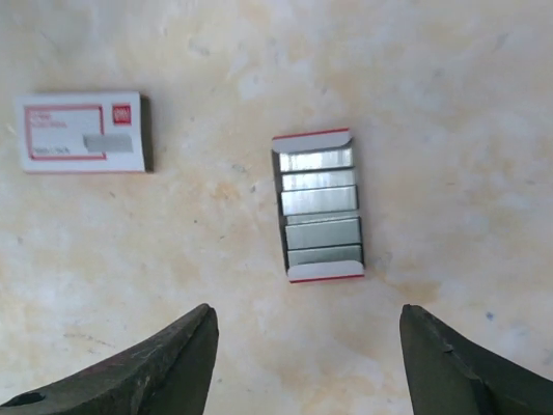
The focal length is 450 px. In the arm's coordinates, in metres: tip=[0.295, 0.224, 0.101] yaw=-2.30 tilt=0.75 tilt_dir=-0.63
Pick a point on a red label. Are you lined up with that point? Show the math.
Red label: pixel (119, 108)
Where the gripper would land if lowered straight down: (328, 273)
Offset right in the image ≈ -0.104 m
Offset up in the image ≈ 0.082 m
Image right, in the arm's axes = (cos(yaw), sin(yaw)) = (cos(-2.30), sin(-2.30)) = (-0.666, -0.746)
Image up, in the arm's axes = (-sin(yaw), cos(yaw)) = (0.746, -0.666)
Move = offset right * image right + offset up * image up = -0.104 * (-0.666, -0.746) + 0.082 * (0.746, -0.666) = (0.130, 0.023) m
New position = tip + move = (0.295, 0.224) + (0.130, 0.023) = (0.425, 0.247) m
Distance to move = sqrt(0.130^2 + 0.023^2) = 0.132 m
Lined up (within 0.02 m)? 0.132 >= 0.02, so no
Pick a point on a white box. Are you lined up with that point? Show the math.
White box: pixel (82, 135)
Where the gripper would land if lowered straight down: (328, 273)
Offset right in the image ≈ -0.126 m
Offset up in the image ≈ 0.069 m
Image right, in the arm's axes = (cos(yaw), sin(yaw)) = (cos(-2.30), sin(-2.30)) = (-0.666, -0.746)
Image up, in the arm's axes = (-sin(yaw), cos(yaw)) = (0.746, -0.666)
Move = offset right * image right + offset up * image up = -0.126 * (-0.666, -0.746) + 0.069 * (0.746, -0.666) = (0.135, 0.048) m
New position = tip + move = (0.295, 0.224) + (0.135, 0.048) = (0.430, 0.272) m
Distance to move = sqrt(0.135^2 + 0.048^2) = 0.143 m
Lined up (within 0.02 m)? 0.143 >= 0.02, so no
